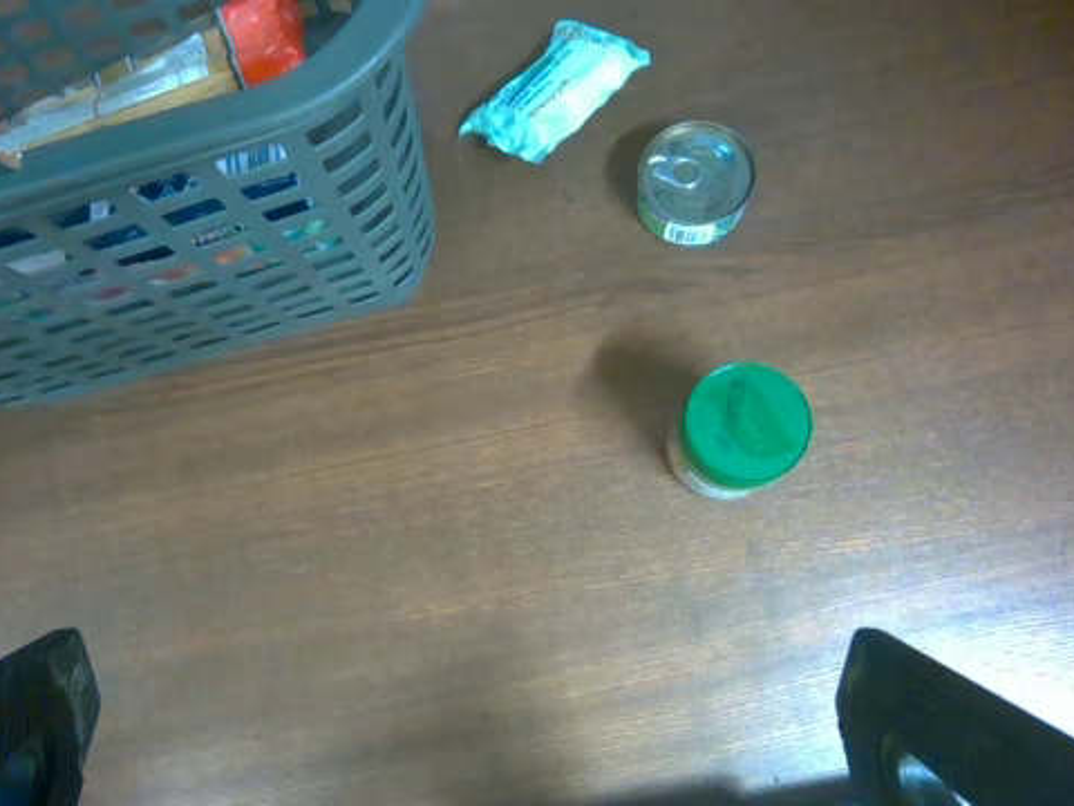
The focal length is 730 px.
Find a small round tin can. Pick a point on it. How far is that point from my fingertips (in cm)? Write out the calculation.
Where the fingertips would meet: at (468, 668), depth: about 9.5 cm
Small round tin can: at (696, 164), depth: about 47.7 cm
Forward = object depth - fingertip depth = 47.7 - 9.5 = 38.2 cm
Right of the fingertips: about 15.0 cm
Down from the fingertips: about -19.1 cm
Distance = sqrt(forward^2 + right^2 + down^2) = sqrt(38.2^2 + 15.0^2 + (-19.1)^2) = 45.3 cm
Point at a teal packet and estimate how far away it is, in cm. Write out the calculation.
Pixel: (562, 88)
Edges: (528, 70), (582, 121)
Span in the image = sqrt((582 - 528)^2 + (121 - 70)^2) = 74 px
Real span: about 5.3 cm
Distance = focal length * real span / span in the image = 730 * 5.3 / 74 = 52.3 cm
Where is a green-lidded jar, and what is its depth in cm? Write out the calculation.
Pixel: (741, 433)
Edges: (696, 390), (781, 475)
Span in the image = sqrt((781 - 696)^2 + (475 - 390)^2) = 120 px
Real span: about 6.2 cm
Distance = focal length * real span / span in the image = 730 * 6.2 / 120 = 37.7 cm
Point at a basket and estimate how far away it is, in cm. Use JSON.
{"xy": [211, 227], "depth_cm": 31.4}
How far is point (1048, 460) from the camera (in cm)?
43.8
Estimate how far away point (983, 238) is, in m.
0.474
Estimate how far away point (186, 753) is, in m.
0.465
